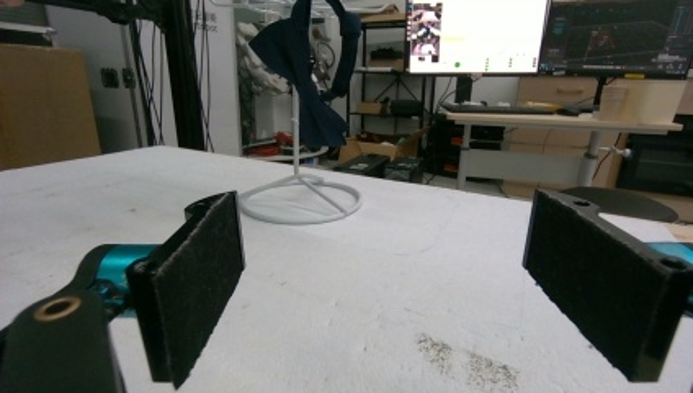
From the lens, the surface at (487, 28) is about 158.4 cm away.
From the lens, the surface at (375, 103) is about 319.8 cm away.
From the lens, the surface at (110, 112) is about 211.4 cm away.
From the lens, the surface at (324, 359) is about 18.0 cm away.
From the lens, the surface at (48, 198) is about 39.9 cm away.
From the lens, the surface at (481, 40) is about 160.4 cm away.
